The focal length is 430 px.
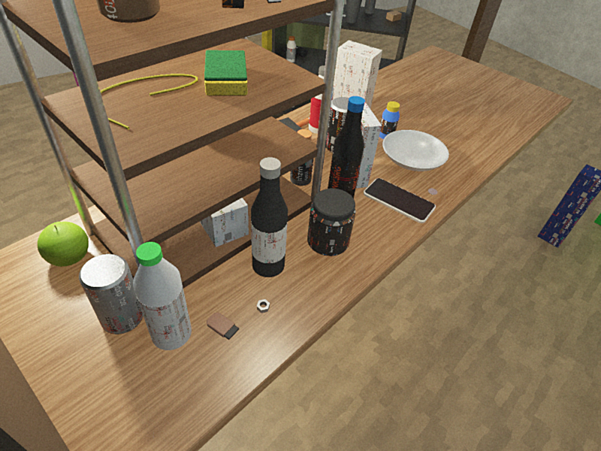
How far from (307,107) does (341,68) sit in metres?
0.15

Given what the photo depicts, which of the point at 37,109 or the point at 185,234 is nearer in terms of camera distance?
the point at 37,109

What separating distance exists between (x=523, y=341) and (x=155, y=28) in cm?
173.9

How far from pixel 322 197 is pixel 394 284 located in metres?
1.19

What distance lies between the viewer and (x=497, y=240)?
208.9 cm

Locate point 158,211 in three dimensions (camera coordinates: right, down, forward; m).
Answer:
(-0.218, -0.021, 0.658)

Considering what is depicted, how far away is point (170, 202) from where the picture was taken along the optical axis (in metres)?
0.67

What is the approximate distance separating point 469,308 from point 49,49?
1736 mm

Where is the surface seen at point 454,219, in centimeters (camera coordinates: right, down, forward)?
(78.2, -3.2, 217.9)

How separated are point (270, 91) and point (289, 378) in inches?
44.87

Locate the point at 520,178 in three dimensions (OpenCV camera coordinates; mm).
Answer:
(1266, -270, 2459)

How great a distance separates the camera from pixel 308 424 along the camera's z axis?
4.665ft

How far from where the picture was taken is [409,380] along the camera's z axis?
5.094 feet

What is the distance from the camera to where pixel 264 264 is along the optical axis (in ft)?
2.44

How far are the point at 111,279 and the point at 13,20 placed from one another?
1.122 feet

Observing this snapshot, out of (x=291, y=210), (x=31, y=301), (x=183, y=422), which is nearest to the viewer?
(x=183, y=422)

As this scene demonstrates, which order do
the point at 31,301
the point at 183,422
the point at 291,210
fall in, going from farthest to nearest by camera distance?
the point at 291,210
the point at 31,301
the point at 183,422

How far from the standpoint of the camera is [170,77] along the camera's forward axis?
68.8 centimetres

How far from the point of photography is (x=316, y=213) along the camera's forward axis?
2.475ft

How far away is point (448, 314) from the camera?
176.6cm

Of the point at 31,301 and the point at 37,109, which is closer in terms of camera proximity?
the point at 37,109

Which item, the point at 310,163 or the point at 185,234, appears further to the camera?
the point at 310,163

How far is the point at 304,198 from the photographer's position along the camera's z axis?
89.8 centimetres
